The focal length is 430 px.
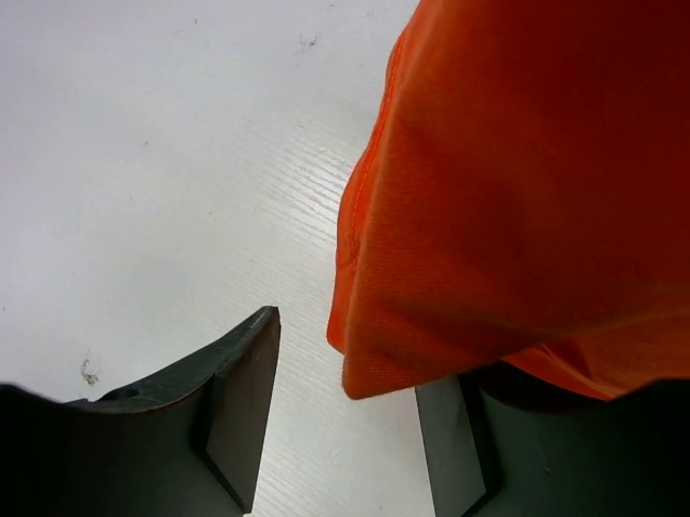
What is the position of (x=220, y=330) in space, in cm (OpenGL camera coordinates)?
(-7.8, -4.5, -26.8)

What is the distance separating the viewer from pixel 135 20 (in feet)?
1.078

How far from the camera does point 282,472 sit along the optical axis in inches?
9.70

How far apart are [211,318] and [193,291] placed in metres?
0.022

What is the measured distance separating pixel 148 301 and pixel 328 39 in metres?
0.222

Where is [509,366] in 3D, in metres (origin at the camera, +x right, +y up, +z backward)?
(0.035, -0.023, -0.090)

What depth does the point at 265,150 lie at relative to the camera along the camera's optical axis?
29.2 centimetres

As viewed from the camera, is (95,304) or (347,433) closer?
(347,433)

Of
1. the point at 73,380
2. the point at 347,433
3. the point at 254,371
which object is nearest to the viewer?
the point at 254,371

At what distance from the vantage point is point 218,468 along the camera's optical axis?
83 millimetres

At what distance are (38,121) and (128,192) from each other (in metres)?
0.100

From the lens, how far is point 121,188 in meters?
0.297

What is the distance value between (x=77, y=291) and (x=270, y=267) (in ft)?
0.438

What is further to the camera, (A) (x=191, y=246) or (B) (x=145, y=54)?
(B) (x=145, y=54)

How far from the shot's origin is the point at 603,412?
4.0 centimetres

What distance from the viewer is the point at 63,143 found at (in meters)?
0.310

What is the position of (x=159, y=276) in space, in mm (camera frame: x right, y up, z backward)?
(-122, -12, -280)

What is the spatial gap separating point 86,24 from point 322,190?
24.2cm

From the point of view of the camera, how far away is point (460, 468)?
0.080 m

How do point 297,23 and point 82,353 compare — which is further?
point 297,23

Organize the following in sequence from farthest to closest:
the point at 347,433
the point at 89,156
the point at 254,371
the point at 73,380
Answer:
1. the point at 89,156
2. the point at 73,380
3. the point at 347,433
4. the point at 254,371

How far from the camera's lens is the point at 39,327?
28.0 cm

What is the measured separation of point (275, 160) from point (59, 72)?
195 mm
